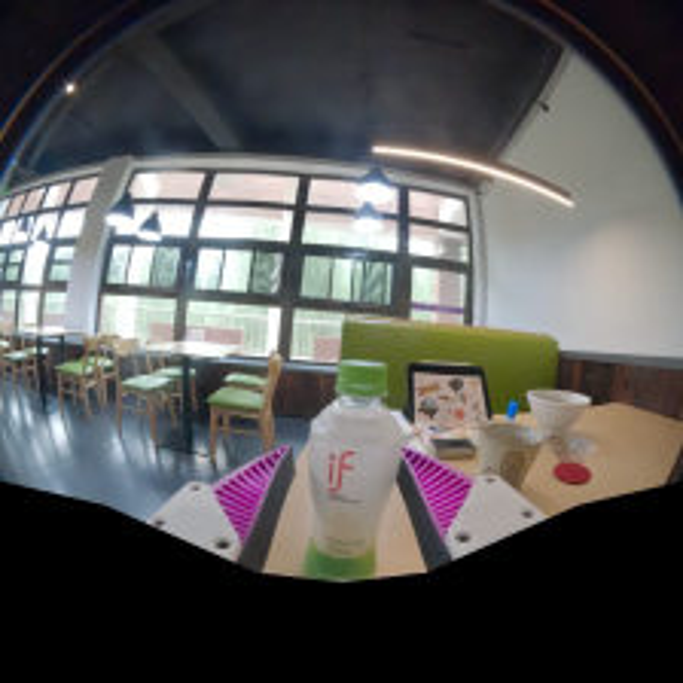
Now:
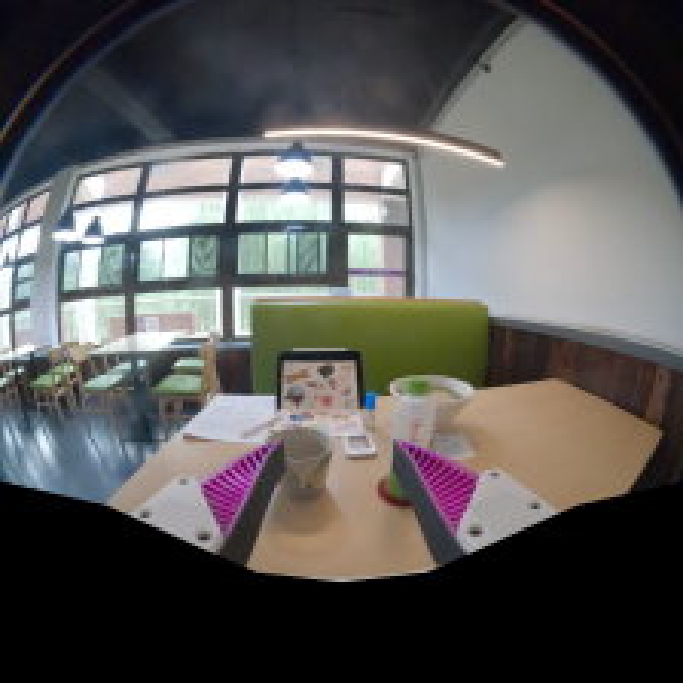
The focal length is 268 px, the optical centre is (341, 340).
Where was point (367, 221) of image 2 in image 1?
[427, 255]
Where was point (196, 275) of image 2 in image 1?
[256, 292]
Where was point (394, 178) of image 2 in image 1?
[453, 215]
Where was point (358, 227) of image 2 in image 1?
[421, 260]
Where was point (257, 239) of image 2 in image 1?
[323, 263]
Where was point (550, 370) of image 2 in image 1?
[613, 395]
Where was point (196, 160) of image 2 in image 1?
[262, 175]
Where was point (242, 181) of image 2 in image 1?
[309, 202]
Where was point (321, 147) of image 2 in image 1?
[391, 177]
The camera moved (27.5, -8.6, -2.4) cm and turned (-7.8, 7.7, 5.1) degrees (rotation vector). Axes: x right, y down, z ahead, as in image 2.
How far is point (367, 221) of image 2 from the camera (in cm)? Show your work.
Match in image 1: (427, 255)
Lens distortion: too large to triangulate
Estimated depth ≈ 317.6 cm
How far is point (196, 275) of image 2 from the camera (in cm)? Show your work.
Match in image 1: (256, 292)
Lens distortion: too large to triangulate
Estimated depth ≈ 281.6 cm
